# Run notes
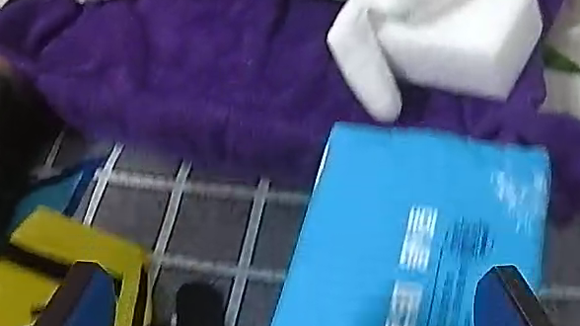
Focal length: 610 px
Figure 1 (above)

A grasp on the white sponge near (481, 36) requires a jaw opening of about 1.9 inches.
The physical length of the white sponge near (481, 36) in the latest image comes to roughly 3.0 inches.
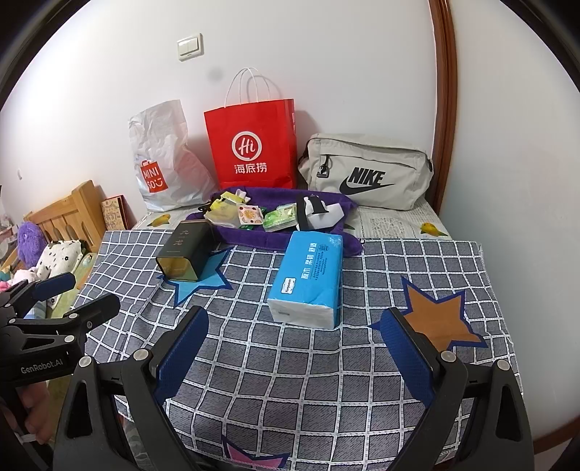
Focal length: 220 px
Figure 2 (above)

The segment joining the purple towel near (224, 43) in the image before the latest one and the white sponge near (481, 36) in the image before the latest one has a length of 6.2 inches.
